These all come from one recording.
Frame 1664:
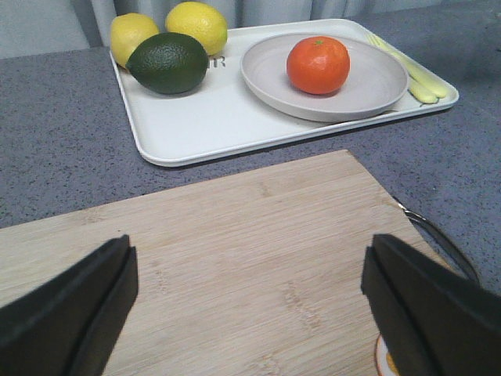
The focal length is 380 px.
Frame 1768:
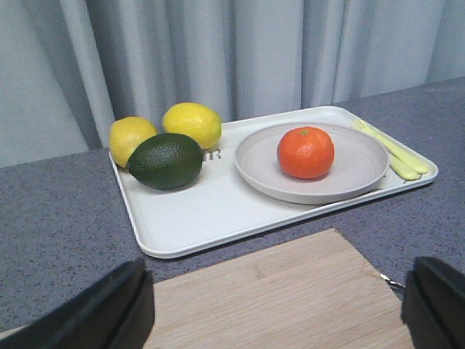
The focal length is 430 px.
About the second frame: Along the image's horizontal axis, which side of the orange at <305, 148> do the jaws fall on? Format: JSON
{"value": "left"}
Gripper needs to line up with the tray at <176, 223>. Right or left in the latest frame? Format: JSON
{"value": "left"}
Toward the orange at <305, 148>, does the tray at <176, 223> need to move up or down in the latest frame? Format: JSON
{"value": "up"}
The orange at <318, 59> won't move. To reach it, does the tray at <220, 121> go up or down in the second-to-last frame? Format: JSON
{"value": "up"}
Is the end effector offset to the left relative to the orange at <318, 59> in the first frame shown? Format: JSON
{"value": true}
